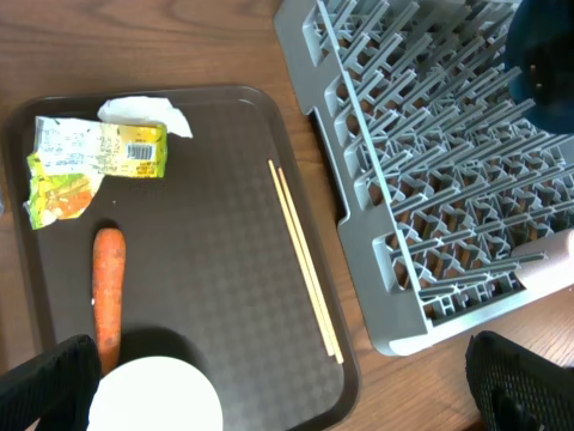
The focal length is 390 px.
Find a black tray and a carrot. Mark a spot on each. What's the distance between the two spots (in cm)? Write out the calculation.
Black tray: at (218, 310), depth ≈ 41.2 cm
Carrot: at (109, 250), depth ≈ 36.7 cm
Difference in the image plane ≈ 11.7 cm
Depth difference = 41.2 - 36.7 = 4.5 cm
Total distance = √(difference in the image plane² + depth difference²) = √(11.7² + 4.5²) = 12.5 cm
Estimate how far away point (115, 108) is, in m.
0.41
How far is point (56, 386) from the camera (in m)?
0.08
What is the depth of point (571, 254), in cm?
48.9
